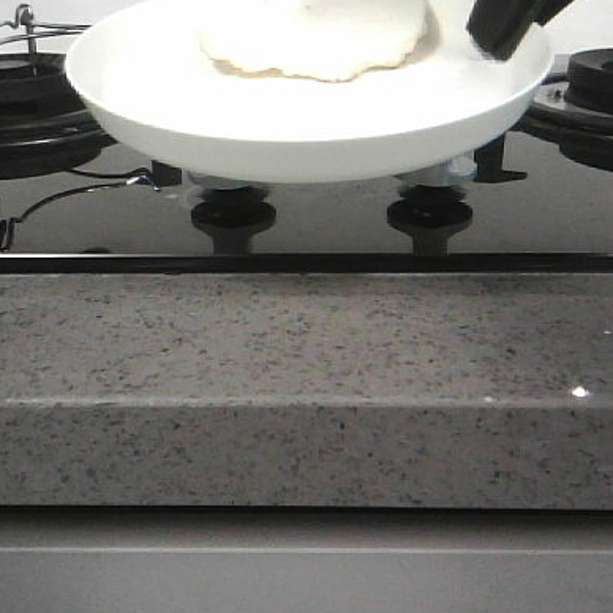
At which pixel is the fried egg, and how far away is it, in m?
(296, 19), 0.328 m
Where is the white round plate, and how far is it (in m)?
(136, 62), 0.339 m
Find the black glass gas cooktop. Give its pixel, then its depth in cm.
(558, 221), 48.6 cm
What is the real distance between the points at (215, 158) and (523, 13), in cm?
15.3
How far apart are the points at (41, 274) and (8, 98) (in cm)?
21.3
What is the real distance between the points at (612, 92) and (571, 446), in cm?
31.1
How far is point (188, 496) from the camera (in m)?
0.245
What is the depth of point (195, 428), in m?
0.234
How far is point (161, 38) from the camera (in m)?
0.355
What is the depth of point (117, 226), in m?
0.856
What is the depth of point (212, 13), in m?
0.328
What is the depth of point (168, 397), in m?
0.233
